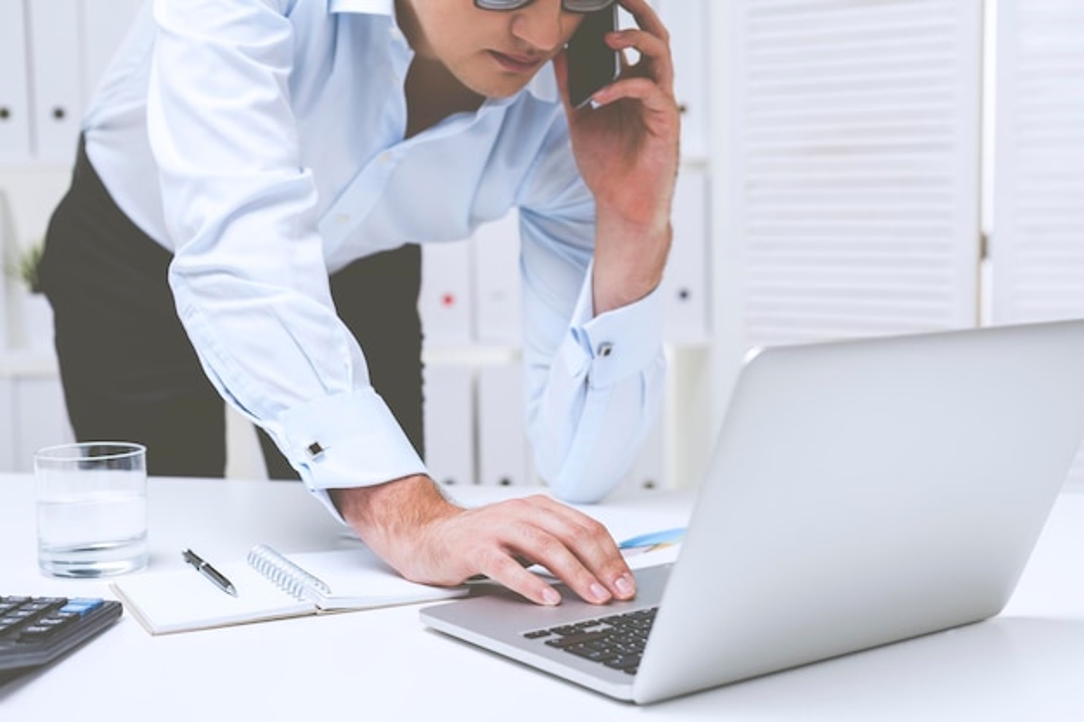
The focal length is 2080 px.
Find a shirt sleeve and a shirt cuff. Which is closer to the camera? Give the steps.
Shirt sleeve: at (582, 345), depth ≈ 183.7 cm
Shirt cuff: at (347, 444), depth ≈ 153.7 cm
Compare the depths: 153.7 < 183.7
Closer to the camera: shirt cuff
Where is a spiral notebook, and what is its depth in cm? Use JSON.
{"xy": [271, 589], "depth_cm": 144.7}
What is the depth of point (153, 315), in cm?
219.4
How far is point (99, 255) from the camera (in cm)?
217.3
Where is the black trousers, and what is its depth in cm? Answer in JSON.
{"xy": [158, 352], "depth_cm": 221.8}
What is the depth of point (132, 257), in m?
2.155
